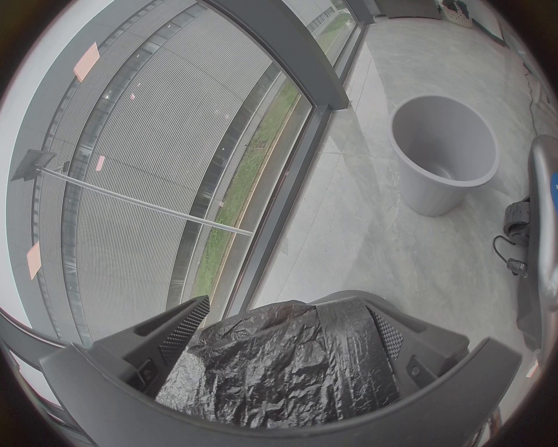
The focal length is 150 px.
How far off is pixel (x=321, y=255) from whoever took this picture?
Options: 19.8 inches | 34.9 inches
19.8 inches
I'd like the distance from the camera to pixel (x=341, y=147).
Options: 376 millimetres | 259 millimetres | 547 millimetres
547 millimetres
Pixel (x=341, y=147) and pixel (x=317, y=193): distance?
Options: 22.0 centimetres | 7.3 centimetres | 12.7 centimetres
22.0 centimetres
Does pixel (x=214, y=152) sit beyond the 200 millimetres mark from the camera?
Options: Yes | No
Yes
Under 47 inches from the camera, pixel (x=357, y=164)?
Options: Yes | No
Yes
